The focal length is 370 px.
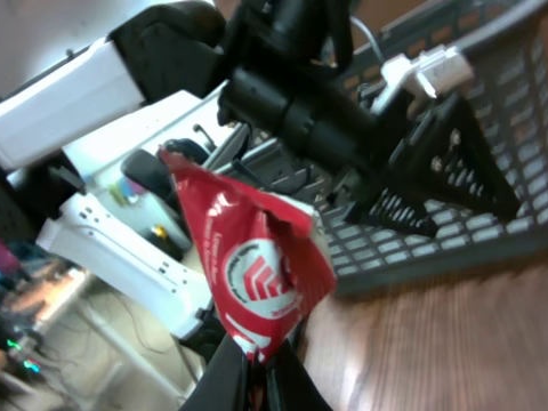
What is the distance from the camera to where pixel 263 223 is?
0.070 m

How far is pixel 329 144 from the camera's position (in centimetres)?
25.4

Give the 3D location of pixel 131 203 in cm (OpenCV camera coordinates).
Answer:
(-113.4, -1.4, 289.9)

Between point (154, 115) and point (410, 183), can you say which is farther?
point (154, 115)

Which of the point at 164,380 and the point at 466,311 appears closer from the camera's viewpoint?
the point at 466,311

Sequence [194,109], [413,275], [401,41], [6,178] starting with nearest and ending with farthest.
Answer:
1. [6,178]
2. [413,275]
3. [401,41]
4. [194,109]

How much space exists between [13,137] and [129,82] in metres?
0.133

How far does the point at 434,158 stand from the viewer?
0.222 meters

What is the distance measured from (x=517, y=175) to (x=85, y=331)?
1901 millimetres

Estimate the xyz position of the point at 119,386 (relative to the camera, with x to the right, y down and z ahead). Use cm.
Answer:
(-77.4, 90.4, 180.6)

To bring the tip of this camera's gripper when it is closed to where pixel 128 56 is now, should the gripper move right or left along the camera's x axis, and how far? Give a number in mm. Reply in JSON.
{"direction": "left", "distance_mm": 99}

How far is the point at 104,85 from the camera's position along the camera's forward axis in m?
0.274

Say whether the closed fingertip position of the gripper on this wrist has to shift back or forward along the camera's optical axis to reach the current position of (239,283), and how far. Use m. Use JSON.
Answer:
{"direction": "back", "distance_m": 0.024}

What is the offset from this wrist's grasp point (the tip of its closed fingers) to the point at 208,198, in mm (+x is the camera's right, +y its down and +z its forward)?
(-8, -36, -21)

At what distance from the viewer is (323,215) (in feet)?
1.490

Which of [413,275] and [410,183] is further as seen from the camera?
[413,275]

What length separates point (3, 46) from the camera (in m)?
2.033

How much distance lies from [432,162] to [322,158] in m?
0.072

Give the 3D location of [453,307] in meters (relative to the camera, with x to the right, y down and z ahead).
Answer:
(0.214, 0.122, 0.450)

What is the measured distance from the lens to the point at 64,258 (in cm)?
39.5

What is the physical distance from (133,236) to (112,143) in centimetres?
275.2

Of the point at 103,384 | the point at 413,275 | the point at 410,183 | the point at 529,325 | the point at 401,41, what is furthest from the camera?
the point at 103,384

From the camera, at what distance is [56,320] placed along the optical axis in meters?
1.441

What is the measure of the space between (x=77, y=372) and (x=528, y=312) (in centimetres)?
190.6

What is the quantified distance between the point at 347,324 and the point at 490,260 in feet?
0.655

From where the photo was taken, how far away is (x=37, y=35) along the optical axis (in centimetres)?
199.0

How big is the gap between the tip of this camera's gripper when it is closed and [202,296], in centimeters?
35.3
